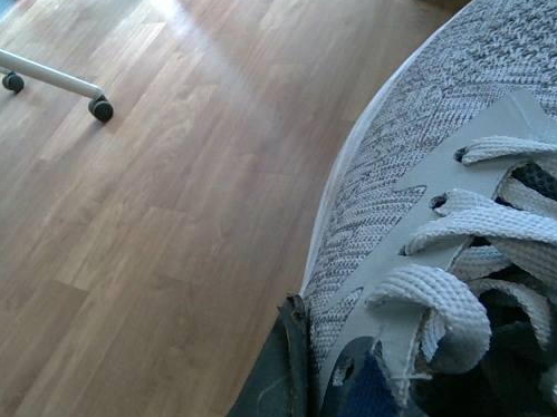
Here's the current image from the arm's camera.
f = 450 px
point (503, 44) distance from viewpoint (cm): 12.2
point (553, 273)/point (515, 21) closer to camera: point (553, 273)
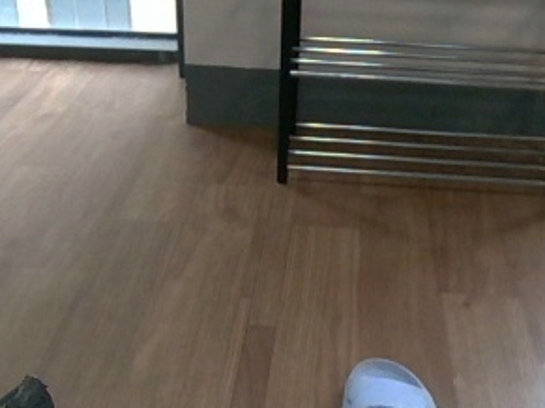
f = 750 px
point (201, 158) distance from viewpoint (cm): 131.7
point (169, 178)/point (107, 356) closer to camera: point (107, 356)
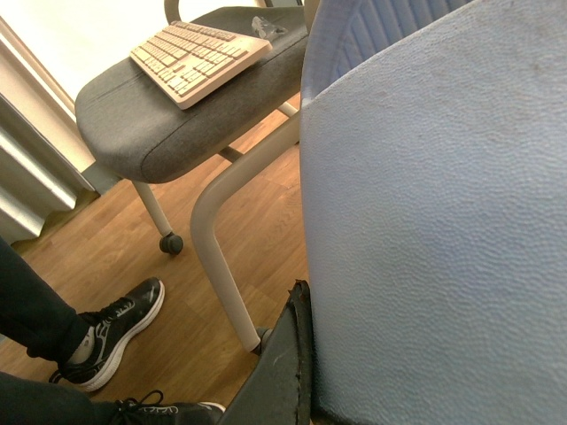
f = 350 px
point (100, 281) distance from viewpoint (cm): 99.3
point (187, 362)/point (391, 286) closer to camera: point (391, 286)
